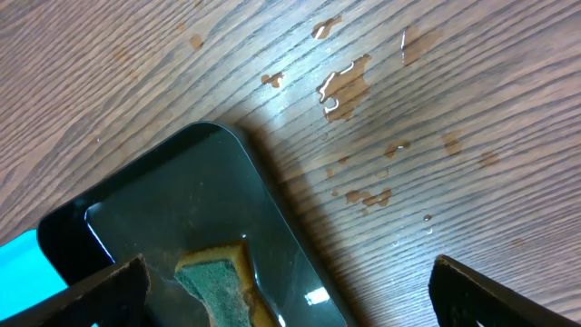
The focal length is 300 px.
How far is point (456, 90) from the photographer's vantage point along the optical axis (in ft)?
0.605

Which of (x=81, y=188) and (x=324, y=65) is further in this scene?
(x=81, y=188)

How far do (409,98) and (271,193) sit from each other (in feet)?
0.356

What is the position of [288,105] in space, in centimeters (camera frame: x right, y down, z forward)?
(0.0, -3.9, 20.5)

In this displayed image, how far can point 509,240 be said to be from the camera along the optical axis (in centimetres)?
20.2

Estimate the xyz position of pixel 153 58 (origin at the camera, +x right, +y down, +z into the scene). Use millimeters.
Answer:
(-97, -75, 212)

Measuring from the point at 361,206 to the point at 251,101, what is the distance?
4.32 inches

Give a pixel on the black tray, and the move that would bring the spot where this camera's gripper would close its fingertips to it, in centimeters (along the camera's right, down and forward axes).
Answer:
(172, 218), offset (-9.4, 1.1, 14.6)

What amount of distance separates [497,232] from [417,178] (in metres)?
0.068

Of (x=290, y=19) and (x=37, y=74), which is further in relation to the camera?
(x=37, y=74)

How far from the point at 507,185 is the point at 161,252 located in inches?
10.55

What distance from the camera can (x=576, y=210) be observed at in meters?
0.190

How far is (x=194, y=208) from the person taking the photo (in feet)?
0.770

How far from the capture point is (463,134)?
19.0 cm

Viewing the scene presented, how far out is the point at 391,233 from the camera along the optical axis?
0.707 feet

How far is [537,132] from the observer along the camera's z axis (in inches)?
7.18

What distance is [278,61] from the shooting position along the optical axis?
198mm

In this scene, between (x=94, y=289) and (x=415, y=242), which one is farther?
(x=415, y=242)
